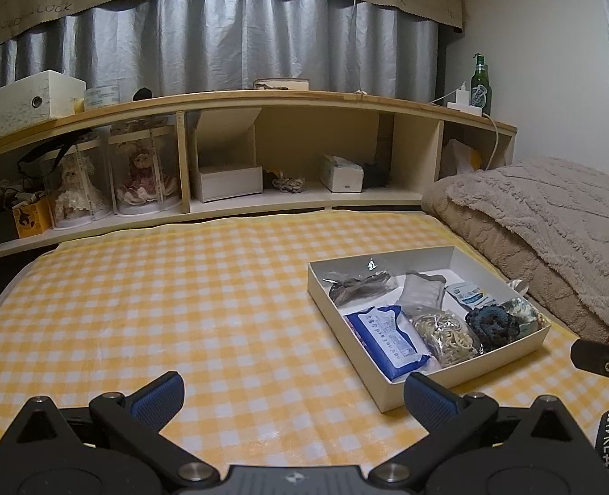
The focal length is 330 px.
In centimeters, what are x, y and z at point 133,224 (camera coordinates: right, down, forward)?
(-41.0, -6.6, 73.3)

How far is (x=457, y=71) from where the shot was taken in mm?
1164

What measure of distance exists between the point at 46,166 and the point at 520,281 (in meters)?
1.135

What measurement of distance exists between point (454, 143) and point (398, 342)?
0.954m

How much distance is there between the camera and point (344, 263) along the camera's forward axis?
56.1cm

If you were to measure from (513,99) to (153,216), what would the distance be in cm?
120.3

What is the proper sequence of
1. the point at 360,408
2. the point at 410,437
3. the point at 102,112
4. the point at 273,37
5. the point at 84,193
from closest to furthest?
1. the point at 410,437
2. the point at 360,408
3. the point at 102,112
4. the point at 84,193
5. the point at 273,37

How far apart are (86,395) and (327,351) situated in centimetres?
32.1

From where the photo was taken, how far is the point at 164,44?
2.743 ft

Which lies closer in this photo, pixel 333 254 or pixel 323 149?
pixel 333 254

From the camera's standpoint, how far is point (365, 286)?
0.526 meters

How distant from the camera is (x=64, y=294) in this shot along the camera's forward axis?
1.556ft

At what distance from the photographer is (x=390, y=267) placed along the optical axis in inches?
23.42

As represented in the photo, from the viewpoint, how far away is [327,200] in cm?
88.3

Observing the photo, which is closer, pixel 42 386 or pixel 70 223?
pixel 42 386

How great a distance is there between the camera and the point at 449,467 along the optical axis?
0.053 m

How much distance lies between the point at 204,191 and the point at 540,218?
79.8cm

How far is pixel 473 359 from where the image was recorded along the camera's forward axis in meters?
0.341

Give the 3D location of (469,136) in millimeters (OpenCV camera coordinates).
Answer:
(635, -453, 1139)

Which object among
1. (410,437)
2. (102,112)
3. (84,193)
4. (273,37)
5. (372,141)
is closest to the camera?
(410,437)

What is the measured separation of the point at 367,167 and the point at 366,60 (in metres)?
0.405

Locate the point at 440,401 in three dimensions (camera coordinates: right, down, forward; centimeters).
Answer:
(4.9, 5.2, 10.1)

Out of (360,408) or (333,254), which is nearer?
(360,408)
